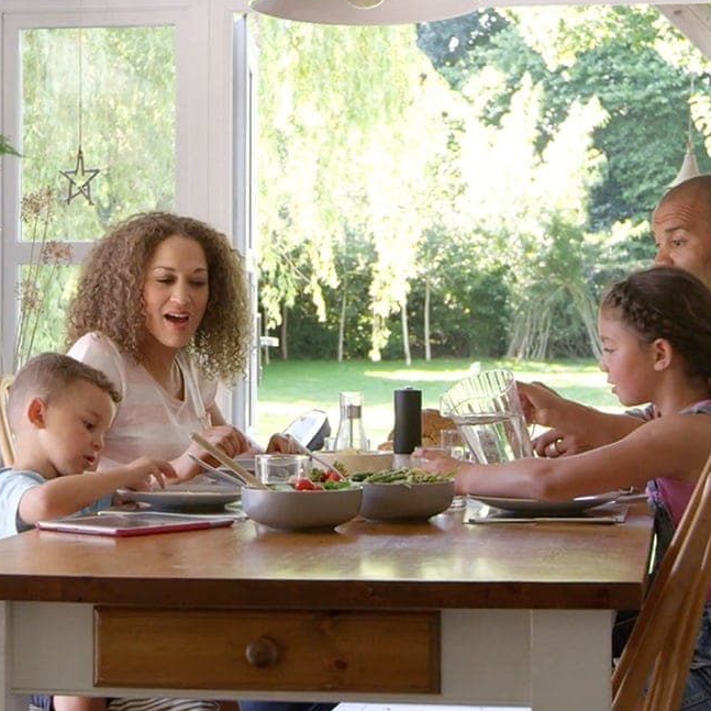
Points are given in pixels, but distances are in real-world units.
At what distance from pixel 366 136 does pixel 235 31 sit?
670 centimetres

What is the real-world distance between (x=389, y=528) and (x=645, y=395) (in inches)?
23.2

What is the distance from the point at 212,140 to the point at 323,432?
133 centimetres

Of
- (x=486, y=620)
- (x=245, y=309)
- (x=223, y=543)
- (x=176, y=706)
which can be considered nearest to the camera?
(x=486, y=620)

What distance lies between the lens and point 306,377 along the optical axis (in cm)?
1232

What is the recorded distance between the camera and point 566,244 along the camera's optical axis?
11.2 metres

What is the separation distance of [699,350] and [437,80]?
9441mm

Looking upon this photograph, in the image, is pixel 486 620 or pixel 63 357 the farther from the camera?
pixel 63 357

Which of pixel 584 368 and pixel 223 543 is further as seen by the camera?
pixel 584 368

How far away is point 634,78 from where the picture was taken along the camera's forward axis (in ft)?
34.8

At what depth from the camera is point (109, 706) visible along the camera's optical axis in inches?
79.5

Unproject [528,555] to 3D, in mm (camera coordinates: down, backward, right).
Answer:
(212, -1549, 183)

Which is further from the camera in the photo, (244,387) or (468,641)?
(244,387)

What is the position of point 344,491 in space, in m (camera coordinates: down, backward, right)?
(0.16, -1.75, -0.01)

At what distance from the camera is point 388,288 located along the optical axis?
12037mm

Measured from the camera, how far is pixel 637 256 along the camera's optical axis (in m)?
10.9

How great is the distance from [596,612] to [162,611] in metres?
0.42

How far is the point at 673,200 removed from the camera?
3.01 metres

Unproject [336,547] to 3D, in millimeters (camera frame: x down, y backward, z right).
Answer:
(213, -1616, -21)

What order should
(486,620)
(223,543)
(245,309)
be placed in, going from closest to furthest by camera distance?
(486,620) < (223,543) < (245,309)

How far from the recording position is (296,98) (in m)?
10.6

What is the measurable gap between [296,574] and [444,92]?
1025 centimetres

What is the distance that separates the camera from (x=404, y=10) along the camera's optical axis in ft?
9.13
